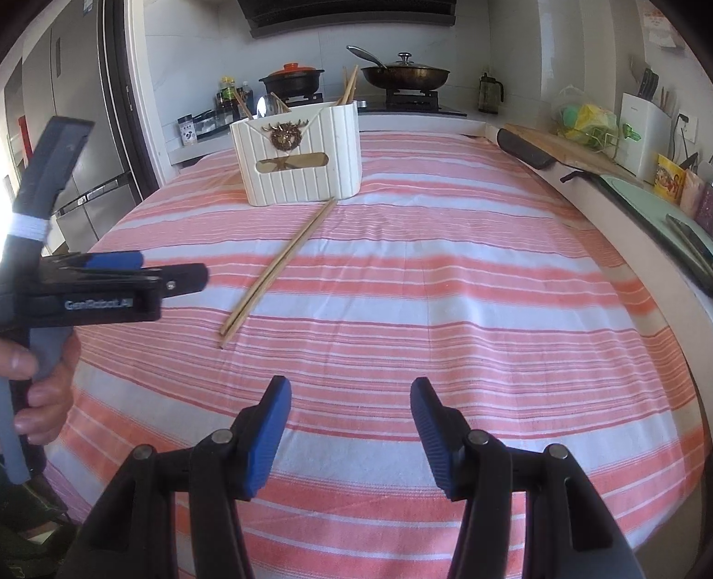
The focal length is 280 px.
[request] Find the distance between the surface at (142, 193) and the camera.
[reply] 0.781 m
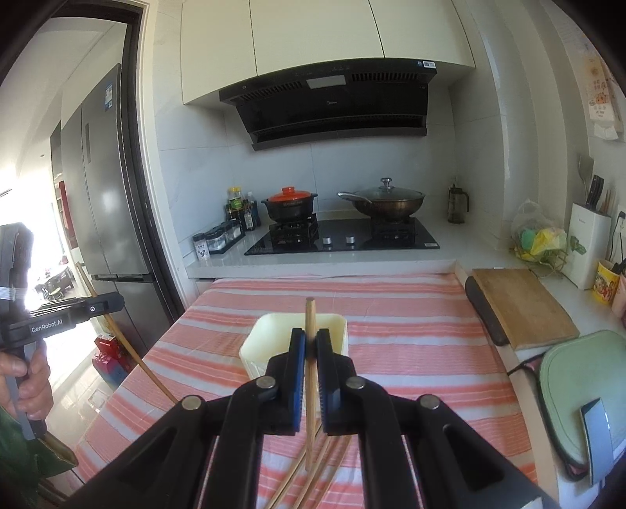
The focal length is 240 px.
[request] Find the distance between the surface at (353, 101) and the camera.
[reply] 0.862 m
